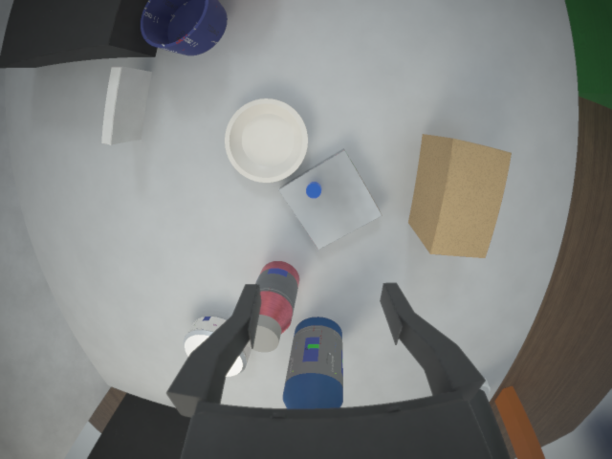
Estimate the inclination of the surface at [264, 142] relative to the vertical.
approximately 90 degrees

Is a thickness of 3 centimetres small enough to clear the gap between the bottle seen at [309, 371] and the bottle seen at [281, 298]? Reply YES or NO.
YES

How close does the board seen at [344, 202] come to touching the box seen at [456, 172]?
approximately 3 centimetres

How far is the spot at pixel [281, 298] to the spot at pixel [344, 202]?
approximately 10 centimetres

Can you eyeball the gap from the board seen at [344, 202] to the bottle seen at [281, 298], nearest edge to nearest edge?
approximately 4 centimetres

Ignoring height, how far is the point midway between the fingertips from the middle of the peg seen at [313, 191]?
approximately 3 centimetres

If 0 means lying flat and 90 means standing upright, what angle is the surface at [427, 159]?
approximately 90 degrees

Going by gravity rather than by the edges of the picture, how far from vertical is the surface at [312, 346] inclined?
approximately 0 degrees

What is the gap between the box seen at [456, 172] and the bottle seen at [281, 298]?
approximately 12 centimetres

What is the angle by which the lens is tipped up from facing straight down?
approximately 22 degrees

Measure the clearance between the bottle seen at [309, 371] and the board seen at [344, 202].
approximately 9 centimetres

